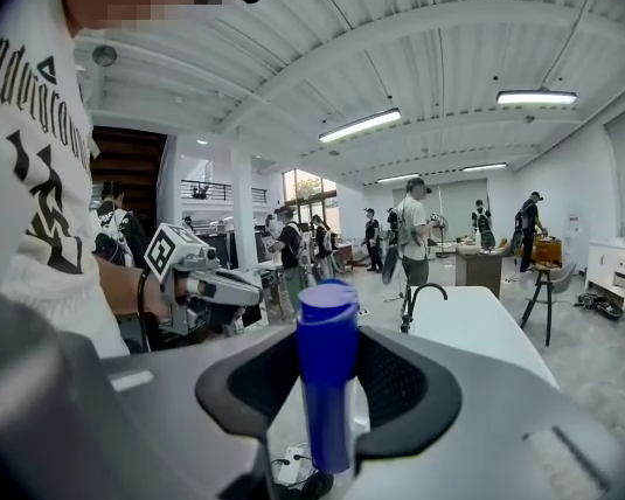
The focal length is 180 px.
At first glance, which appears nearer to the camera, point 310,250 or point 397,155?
point 310,250

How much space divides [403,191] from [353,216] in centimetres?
162.5

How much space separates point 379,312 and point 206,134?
3.44 meters

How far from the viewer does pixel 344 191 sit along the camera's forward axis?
5.05m

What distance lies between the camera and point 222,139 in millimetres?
2173

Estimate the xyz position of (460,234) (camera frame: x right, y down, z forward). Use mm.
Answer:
(4477, -435, 4260)

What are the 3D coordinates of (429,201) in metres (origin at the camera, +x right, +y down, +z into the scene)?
(3.602, -1.488, 4.635)

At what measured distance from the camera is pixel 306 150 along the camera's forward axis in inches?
131.88

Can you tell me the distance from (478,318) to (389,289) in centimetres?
232.5

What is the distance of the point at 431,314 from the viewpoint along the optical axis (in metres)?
1.04

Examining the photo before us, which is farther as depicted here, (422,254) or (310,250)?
(310,250)

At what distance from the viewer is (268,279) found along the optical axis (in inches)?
107.90

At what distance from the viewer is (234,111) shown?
6.028 feet

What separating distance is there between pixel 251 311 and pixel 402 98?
3382 millimetres

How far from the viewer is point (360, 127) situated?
1986 millimetres

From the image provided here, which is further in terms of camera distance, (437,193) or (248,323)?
(437,193)

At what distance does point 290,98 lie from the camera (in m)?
1.77
